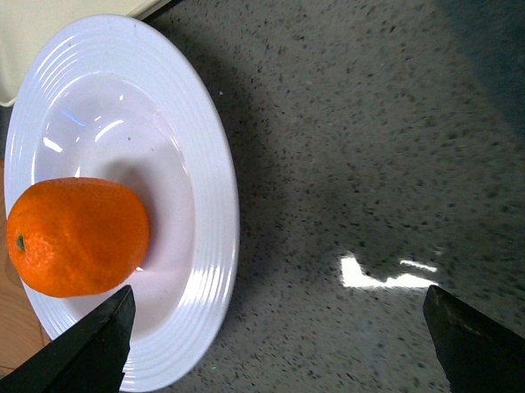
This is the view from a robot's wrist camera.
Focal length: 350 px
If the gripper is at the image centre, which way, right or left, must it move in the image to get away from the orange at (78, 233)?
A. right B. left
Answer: A
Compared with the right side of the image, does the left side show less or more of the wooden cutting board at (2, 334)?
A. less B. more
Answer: B
